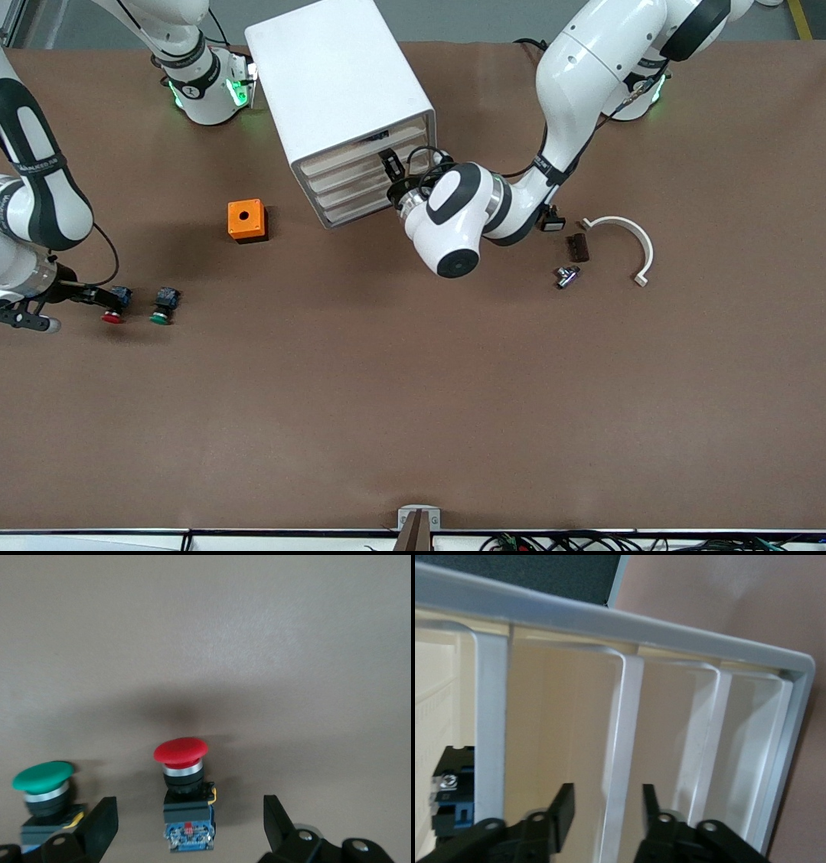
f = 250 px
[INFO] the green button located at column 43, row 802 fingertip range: 11.4 cm
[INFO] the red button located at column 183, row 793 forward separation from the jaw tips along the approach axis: 2.3 cm
